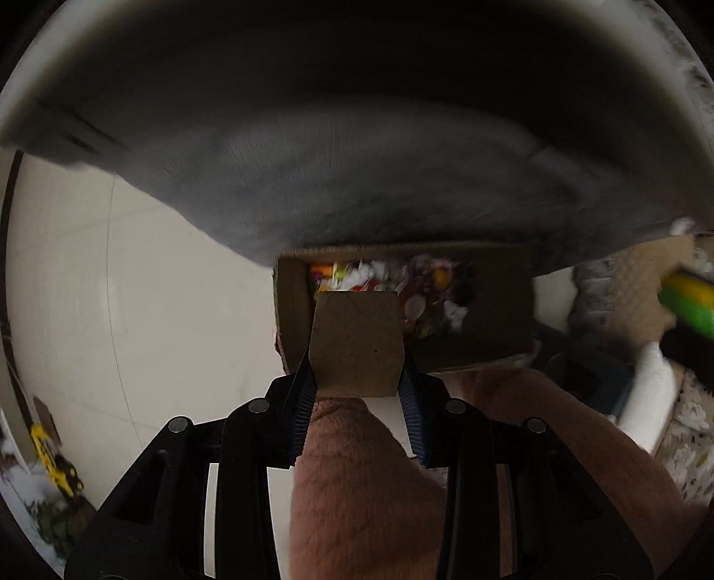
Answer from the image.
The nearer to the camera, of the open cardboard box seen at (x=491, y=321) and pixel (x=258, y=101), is pixel (x=258, y=101).
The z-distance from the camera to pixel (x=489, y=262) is 531 millimeters.
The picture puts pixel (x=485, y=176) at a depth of 159 millimeters.
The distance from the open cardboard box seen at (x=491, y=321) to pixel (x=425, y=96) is 538 millimeters.
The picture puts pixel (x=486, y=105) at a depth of 81 millimeters.
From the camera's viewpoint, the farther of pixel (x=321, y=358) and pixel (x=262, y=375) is pixel (x=262, y=375).
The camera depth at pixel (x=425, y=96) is 82 millimeters.
